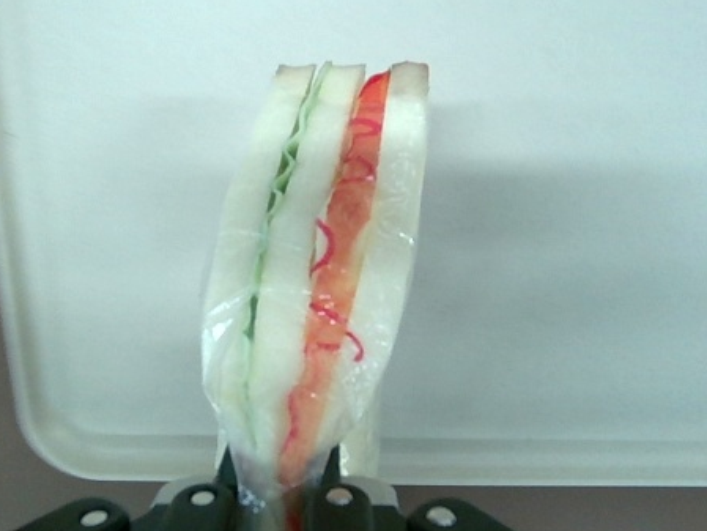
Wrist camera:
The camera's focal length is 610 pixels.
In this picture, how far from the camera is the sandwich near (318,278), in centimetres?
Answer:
13.3 centimetres, roughly.
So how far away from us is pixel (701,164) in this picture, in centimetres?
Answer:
Its depth is about 26.0 centimetres.
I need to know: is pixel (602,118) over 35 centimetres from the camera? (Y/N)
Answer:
N.
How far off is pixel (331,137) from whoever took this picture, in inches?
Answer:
I'd say 6.0 inches.
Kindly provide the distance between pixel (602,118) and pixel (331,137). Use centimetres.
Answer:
14.9 centimetres
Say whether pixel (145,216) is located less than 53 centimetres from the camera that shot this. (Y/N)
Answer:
Y.
